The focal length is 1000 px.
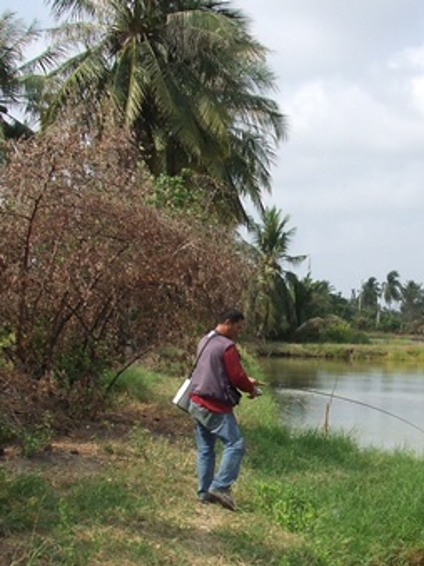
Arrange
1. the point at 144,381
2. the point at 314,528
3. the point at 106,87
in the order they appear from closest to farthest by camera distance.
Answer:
the point at 314,528 → the point at 144,381 → the point at 106,87

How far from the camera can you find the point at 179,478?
342 inches

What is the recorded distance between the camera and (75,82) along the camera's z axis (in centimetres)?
2036

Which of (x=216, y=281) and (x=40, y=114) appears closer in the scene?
(x=216, y=281)

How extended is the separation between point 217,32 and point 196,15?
0.62 metres

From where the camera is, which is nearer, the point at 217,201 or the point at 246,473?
the point at 246,473

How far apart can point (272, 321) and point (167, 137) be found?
2723 cm

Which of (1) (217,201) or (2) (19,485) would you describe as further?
(1) (217,201)

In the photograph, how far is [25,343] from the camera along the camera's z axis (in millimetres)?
10734

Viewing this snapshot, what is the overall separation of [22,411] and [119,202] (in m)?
2.49

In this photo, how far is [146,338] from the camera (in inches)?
461

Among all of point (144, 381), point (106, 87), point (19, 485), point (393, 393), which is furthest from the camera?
point (393, 393)

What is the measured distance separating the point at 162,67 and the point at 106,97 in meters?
1.31

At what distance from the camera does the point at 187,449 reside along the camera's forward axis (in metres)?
10.4

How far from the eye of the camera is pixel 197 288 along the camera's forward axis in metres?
11.3

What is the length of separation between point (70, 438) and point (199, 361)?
292cm

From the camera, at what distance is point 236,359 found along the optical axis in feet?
24.8

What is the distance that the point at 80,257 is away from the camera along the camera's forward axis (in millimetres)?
10424

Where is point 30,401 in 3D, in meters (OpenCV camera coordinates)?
(-1.80, 1.18, 9.97)

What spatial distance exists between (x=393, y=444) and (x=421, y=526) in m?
7.39

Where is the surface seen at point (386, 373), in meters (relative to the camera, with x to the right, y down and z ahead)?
(7.74, 3.99, 43.89)

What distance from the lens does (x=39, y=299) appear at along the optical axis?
10.6m

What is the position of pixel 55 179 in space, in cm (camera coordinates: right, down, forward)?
(-156, -103, 1019)
